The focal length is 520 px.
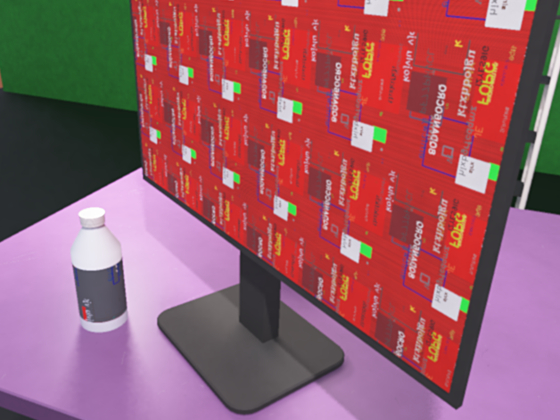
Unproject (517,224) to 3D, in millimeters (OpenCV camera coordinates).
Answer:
(478, 29, 1044)

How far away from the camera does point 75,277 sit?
0.661m

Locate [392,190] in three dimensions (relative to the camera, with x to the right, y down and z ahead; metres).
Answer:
(0.090, -0.016, 0.412)

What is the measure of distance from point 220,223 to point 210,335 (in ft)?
0.481

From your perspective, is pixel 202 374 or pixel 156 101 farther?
pixel 156 101

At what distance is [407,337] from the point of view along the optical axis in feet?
1.430

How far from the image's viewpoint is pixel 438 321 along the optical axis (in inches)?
15.92

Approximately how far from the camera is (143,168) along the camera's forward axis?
2.720 feet

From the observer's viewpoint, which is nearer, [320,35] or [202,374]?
[320,35]

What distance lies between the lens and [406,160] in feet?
1.295

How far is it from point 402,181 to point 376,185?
0.091 feet

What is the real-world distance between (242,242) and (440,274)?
0.286 metres

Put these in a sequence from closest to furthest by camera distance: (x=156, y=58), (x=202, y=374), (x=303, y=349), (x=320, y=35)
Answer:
(x=320, y=35) < (x=202, y=374) < (x=303, y=349) < (x=156, y=58)

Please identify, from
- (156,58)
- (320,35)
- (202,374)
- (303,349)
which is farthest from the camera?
(156,58)

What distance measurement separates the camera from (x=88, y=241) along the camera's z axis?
2.099ft

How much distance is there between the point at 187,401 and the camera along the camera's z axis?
0.578 meters

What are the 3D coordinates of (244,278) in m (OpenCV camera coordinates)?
(-0.045, 0.087, 0.660)

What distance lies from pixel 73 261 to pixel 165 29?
31.6cm

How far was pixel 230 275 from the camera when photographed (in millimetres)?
823

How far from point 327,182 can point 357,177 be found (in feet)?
0.128

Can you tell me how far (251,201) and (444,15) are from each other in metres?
0.307

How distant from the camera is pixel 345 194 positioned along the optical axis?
45.8 cm
